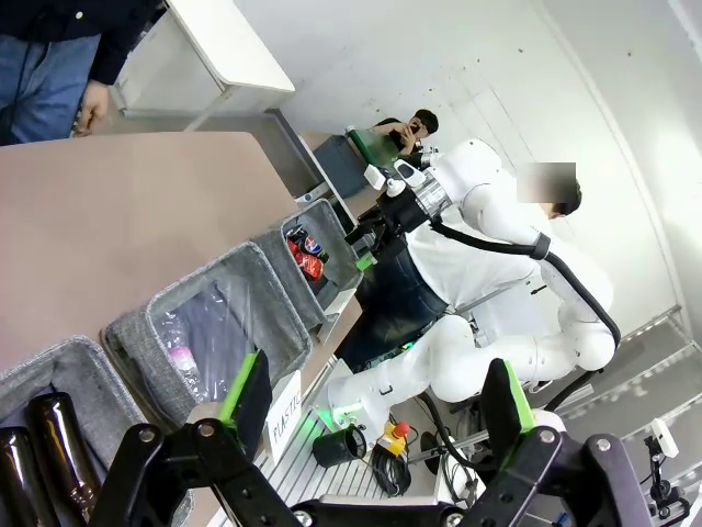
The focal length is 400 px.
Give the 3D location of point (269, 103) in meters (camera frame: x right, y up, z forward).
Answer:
(-0.733, 1.487, 3.320)

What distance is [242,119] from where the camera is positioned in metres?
3.030

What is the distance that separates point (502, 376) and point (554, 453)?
46 millimetres

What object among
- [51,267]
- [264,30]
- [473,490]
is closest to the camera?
[51,267]

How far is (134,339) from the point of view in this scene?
413 mm

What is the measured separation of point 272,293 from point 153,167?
1.093 feet

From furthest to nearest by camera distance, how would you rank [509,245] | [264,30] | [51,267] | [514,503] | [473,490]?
[264,30]
[473,490]
[509,245]
[51,267]
[514,503]

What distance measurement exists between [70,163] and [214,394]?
43.0 centimetres

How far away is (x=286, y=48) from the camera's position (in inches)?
110.30

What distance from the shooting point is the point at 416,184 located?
72.4 cm

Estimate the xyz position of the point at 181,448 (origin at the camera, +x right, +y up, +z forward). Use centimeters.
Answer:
(-4.5, -4.8, 9.3)

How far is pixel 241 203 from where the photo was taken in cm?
86.6

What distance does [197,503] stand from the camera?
438 mm

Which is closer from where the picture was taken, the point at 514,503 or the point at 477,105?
the point at 514,503

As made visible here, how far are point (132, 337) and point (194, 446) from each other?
38.8 cm

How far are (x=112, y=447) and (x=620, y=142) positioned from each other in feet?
10.747

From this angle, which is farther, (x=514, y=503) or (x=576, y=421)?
(x=576, y=421)

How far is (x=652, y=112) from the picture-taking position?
1981mm

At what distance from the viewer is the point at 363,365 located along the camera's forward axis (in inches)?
70.25

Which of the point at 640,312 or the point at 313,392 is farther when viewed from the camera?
the point at 640,312

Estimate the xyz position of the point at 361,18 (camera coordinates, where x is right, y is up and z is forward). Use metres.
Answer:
(0.083, 1.974, 2.702)

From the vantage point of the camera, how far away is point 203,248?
692 millimetres

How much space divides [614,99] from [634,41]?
0.510 metres
